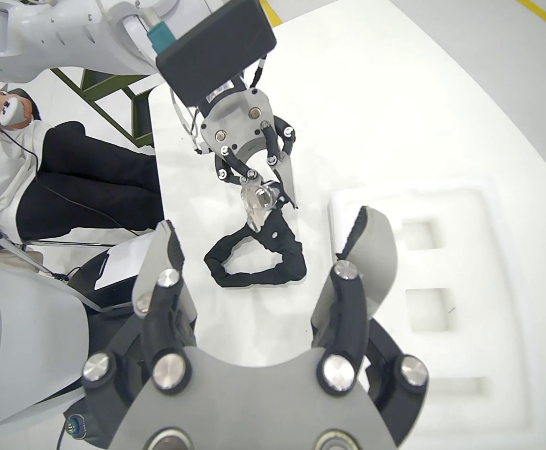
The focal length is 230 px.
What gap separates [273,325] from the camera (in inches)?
12.72

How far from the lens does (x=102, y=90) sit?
826 mm

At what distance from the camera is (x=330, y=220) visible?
0.35 m

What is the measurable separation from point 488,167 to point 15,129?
111.3 cm

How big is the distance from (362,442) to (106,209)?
794mm

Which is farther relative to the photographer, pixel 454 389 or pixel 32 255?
pixel 32 255

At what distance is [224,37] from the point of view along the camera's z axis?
11.3cm

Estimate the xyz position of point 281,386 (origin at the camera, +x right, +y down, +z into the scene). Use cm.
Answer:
(0.2, 4.1, 5.7)

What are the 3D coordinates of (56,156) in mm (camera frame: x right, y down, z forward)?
(-657, -206, 609)

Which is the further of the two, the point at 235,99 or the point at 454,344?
the point at 454,344

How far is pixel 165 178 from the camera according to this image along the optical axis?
441 mm

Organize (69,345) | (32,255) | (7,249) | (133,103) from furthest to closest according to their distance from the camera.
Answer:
(133,103) > (32,255) > (7,249) > (69,345)

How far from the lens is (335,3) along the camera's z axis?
48.1 cm

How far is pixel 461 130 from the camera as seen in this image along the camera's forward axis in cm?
34.3

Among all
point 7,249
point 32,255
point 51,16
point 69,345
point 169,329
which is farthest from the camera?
point 32,255

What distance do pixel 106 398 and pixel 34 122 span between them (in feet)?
3.20

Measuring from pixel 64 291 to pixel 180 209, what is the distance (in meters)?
0.25

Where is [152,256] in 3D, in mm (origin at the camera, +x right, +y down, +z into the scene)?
(-54, 14, 95)

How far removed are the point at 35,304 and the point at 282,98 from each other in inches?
20.70

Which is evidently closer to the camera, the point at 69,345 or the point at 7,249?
the point at 69,345

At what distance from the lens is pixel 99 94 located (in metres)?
0.83

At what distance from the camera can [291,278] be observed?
31.7 centimetres
